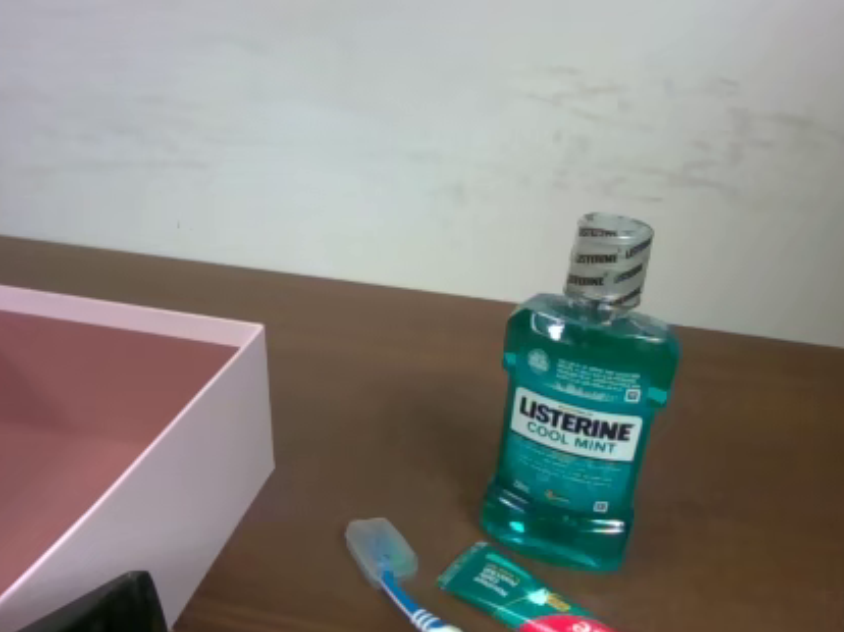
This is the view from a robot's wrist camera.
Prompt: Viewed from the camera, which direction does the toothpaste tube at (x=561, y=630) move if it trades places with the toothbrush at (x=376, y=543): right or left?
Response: Left

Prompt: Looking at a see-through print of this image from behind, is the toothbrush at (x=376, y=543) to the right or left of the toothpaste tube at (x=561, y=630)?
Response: Right

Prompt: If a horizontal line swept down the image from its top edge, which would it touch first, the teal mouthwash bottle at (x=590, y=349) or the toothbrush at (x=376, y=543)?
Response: The teal mouthwash bottle

